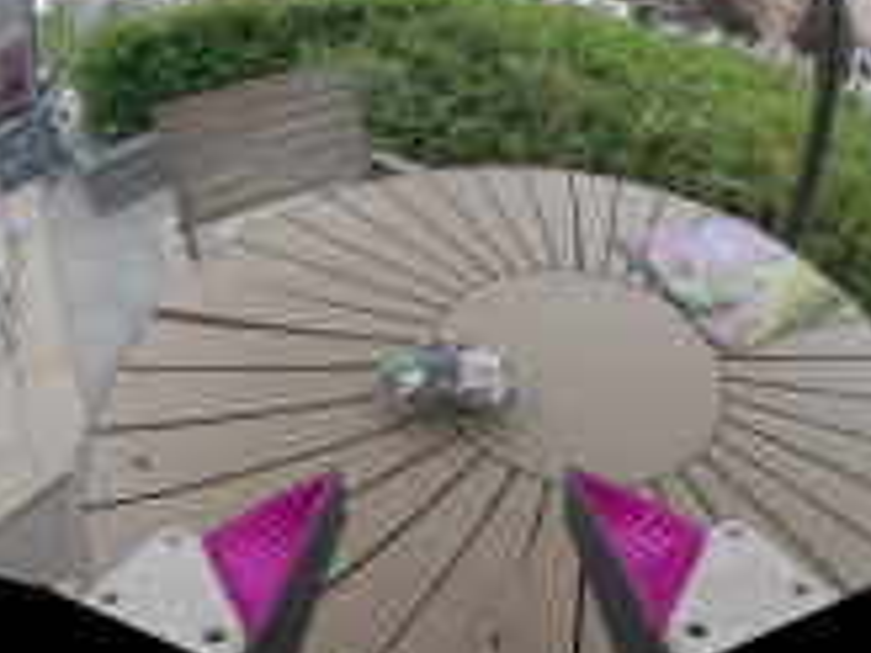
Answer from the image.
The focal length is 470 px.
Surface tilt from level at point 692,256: 0 deg
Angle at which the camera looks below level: 40 deg
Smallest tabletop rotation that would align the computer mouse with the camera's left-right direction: 2 deg
